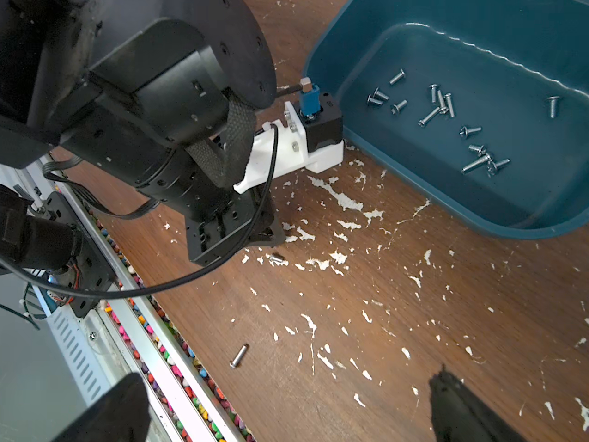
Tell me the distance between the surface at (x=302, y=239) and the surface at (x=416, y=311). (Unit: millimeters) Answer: 122
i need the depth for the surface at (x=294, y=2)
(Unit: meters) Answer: 0.398
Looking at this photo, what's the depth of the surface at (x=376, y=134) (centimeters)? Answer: 31.8
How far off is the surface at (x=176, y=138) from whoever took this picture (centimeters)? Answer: 15.4
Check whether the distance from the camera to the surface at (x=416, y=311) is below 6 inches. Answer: no
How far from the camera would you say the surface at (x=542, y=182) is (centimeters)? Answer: 25.9
